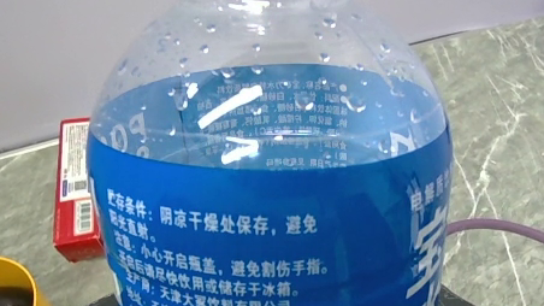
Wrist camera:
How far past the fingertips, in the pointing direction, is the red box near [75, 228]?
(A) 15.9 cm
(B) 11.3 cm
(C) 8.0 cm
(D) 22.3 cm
D
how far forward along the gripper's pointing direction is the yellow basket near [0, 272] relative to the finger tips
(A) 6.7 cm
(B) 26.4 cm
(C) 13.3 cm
C
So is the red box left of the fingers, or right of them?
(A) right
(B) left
B
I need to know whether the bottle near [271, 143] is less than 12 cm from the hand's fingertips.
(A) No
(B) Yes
B
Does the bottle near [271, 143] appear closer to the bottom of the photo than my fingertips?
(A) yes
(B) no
B
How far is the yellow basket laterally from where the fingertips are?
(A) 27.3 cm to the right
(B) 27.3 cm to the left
B
